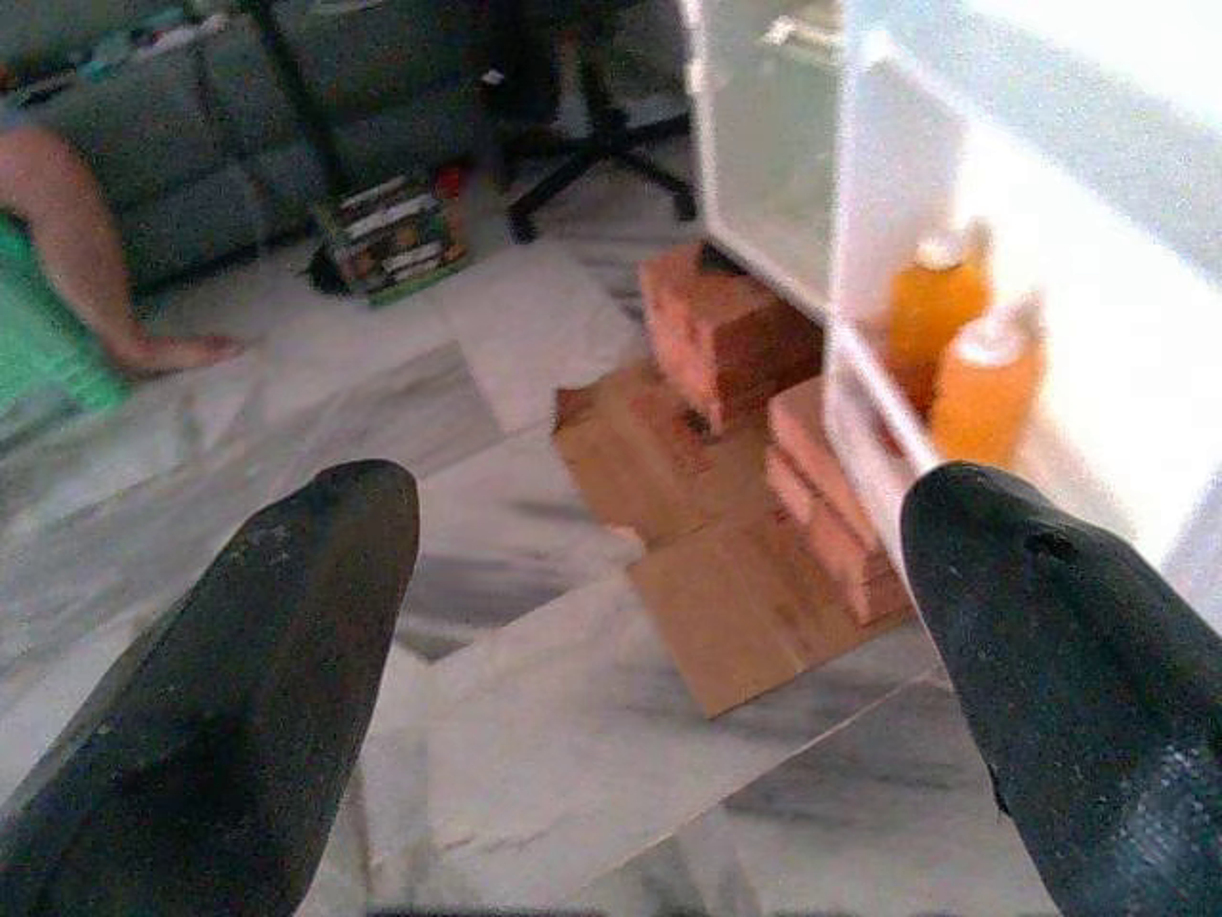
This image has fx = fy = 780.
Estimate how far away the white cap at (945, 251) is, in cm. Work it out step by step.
Physical span ≈ 3.1 cm
Edge pixels: (917, 251), (965, 251)
Span in pixels = 965 - 917 = 48 px
Depth = focal length * physical span / span in pixels = 780 * 3.1 / 48 = 50.4 cm
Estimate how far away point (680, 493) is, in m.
1.04
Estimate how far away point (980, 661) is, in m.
0.08
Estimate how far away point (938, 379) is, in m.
0.58
